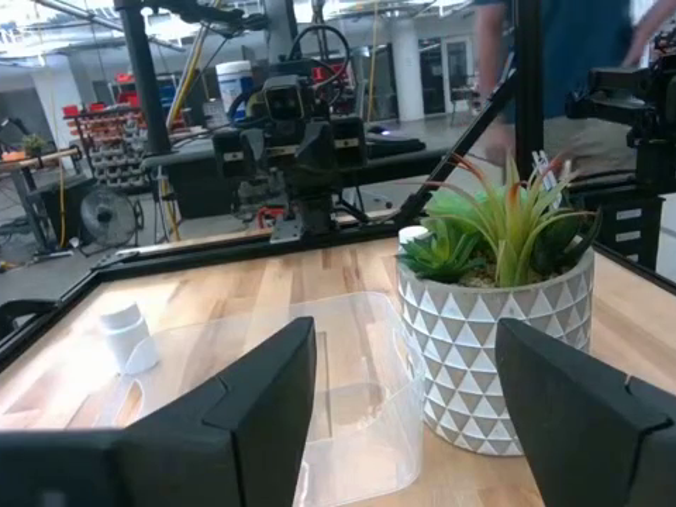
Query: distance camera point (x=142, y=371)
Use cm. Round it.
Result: 47
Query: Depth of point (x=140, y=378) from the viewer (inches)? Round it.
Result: 18
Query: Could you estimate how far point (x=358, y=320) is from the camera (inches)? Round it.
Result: 19
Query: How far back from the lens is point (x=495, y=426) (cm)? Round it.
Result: 30
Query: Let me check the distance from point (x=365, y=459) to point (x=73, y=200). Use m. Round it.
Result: 3.99
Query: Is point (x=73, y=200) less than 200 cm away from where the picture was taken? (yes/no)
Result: no
